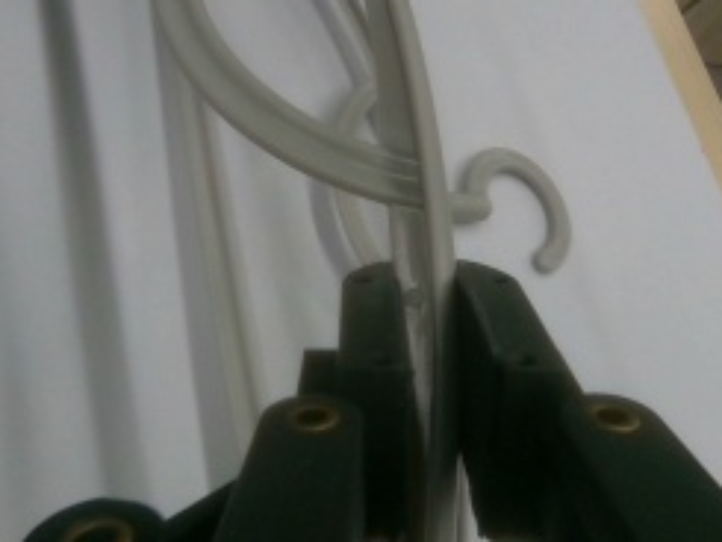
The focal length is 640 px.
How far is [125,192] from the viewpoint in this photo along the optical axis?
8.55 inches

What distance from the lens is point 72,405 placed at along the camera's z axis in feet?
0.61

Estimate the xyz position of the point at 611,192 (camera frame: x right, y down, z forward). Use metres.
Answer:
(0.137, -0.043, 0.347)

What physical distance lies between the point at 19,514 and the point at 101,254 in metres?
0.08

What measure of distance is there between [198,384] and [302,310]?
47 millimetres

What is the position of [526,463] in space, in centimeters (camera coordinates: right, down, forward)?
(1.9, 2.3, 7.5)

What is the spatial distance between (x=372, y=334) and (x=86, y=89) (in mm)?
186

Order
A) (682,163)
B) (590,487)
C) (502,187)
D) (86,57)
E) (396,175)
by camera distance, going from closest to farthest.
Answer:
(590,487), (396,175), (86,57), (502,187), (682,163)

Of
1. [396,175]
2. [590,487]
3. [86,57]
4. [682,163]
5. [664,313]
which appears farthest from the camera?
[682,163]

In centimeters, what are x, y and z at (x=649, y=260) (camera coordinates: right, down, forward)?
(15.6, -0.6, 34.3)

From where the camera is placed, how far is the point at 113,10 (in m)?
0.24

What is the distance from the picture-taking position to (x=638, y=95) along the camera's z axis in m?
0.39

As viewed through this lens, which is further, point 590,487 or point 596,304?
point 596,304

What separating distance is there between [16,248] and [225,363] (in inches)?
2.89

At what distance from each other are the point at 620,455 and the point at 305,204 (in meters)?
0.20

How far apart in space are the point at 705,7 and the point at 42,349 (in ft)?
6.26

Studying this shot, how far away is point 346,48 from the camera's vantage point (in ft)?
0.94

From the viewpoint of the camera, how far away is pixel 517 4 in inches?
14.38

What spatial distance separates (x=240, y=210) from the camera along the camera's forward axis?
236 millimetres

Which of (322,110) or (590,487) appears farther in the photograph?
(322,110)

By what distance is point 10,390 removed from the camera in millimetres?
181

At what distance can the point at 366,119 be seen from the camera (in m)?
0.27
